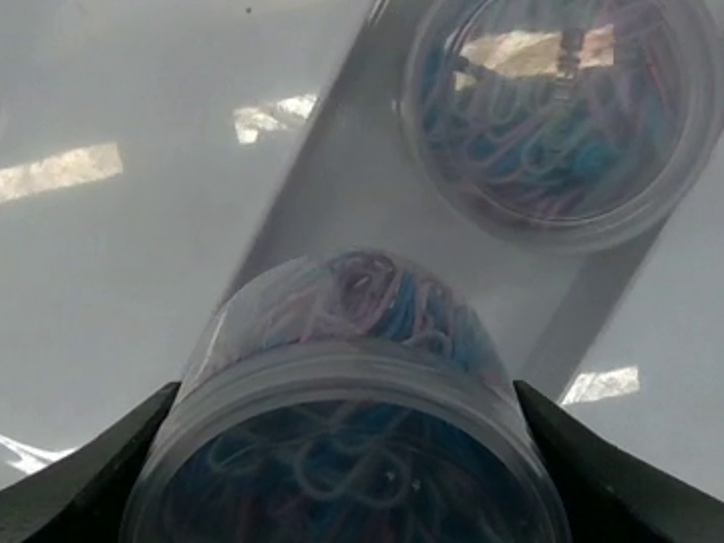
What's the range from the camera to the spot at column 407, row 228?
A) 13.3 inches B) 8.1 inches C) 21.6 inches
B)
Which of the spot at column 700, row 117 and the spot at column 642, row 322 is the camera farther from?
A) the spot at column 700, row 117 B) the spot at column 642, row 322
B)
is the spot at column 495, row 200 closer than 3 inches to the camera
A) Yes B) No
B)
